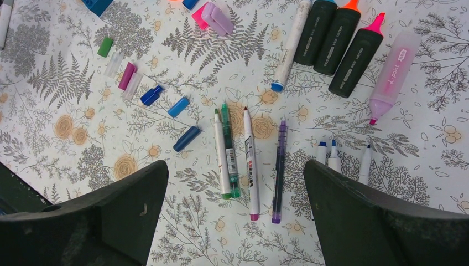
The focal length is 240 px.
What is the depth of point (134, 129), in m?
0.347
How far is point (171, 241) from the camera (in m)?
0.306
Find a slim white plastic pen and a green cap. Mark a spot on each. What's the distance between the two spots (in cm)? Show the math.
Slim white plastic pen: pixel (283, 67), depth ≈ 27.9 cm
Green cap: pixel (106, 44), depth ≈ 37.9 cm
Offset across the image ≈ 27.2 cm
Depth offset = 37.9 − 27.9 = 10.0 cm
Distance = √(offset across the image² + depth offset²) = √(27.2² + 10.0²) = 29.0 cm
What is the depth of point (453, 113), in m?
0.235
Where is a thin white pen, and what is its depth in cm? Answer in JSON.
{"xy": [365, 164], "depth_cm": 24.8}
